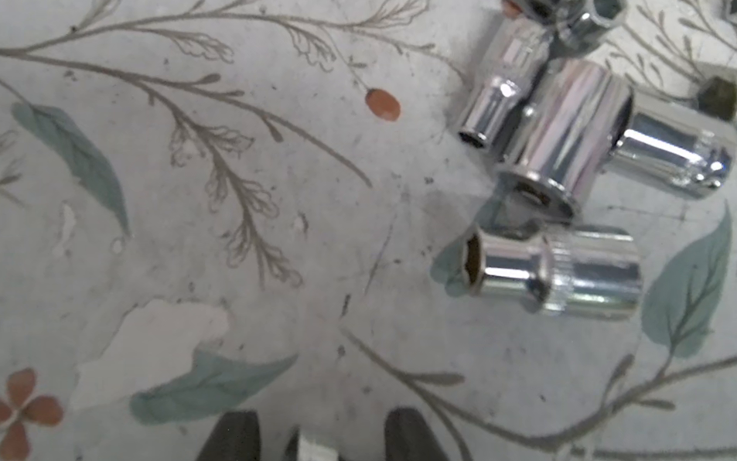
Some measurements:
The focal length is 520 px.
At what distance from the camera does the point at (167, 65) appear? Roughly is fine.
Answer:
4 in
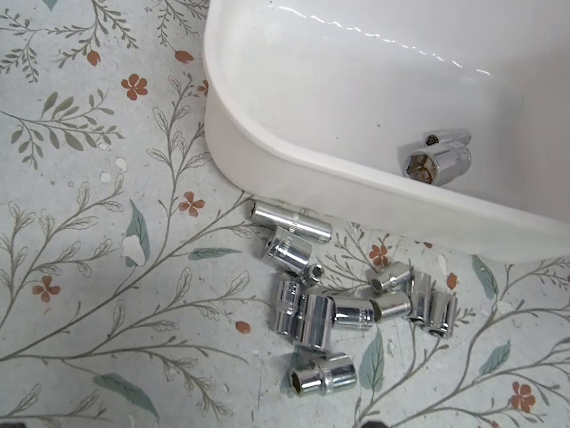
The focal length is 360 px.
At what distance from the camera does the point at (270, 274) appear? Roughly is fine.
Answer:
8 in
